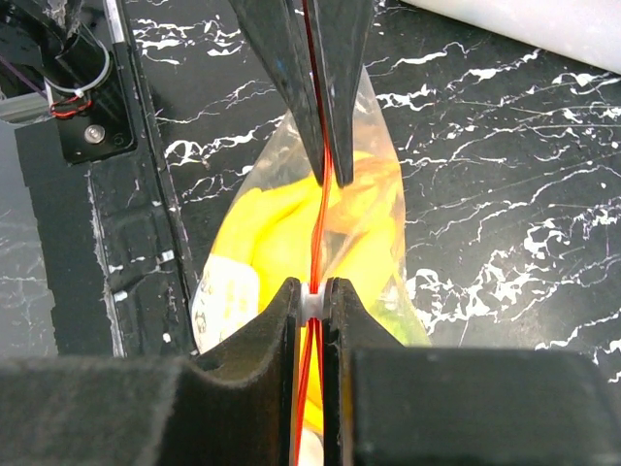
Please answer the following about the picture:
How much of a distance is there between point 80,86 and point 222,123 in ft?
0.459

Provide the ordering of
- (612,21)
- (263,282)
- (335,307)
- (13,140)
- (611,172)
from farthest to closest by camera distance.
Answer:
(13,140) > (611,172) > (612,21) > (263,282) > (335,307)

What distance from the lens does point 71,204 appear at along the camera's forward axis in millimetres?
421

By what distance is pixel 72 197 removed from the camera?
1.384 ft

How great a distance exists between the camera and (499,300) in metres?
0.383

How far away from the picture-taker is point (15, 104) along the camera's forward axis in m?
0.445

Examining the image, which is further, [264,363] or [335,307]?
[335,307]

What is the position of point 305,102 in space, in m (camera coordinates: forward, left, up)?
(0.135, 0.001, 0.042)

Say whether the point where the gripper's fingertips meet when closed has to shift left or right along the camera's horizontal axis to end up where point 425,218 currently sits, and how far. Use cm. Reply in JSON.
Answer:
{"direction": "right", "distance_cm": 11.0}

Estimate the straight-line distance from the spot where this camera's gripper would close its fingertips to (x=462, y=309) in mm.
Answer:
276

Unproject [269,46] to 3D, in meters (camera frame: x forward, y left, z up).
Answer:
(0.124, 0.012, 0.055)

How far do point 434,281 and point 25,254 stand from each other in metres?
0.385

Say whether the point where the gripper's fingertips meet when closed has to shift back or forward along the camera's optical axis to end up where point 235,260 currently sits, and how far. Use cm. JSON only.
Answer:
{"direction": "forward", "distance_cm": 4.5}

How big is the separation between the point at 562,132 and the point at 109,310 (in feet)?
1.574

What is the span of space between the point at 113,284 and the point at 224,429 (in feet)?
1.292

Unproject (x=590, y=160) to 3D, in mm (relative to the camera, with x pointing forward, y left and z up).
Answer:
(412, -289, 75)

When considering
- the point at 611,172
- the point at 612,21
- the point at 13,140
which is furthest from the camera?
the point at 13,140

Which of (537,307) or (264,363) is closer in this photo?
(264,363)

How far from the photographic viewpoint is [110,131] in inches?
16.98

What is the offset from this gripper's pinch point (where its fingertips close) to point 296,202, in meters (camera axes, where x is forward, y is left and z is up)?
(0.052, 0.009, 0.033)

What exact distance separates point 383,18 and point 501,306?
0.329 m

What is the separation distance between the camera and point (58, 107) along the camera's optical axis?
1.434 ft

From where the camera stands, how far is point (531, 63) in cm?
44.0

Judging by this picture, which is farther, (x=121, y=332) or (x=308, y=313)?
(x=121, y=332)

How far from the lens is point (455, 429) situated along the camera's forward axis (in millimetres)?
31

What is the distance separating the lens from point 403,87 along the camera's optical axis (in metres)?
0.438

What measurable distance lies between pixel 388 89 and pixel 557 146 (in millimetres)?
184
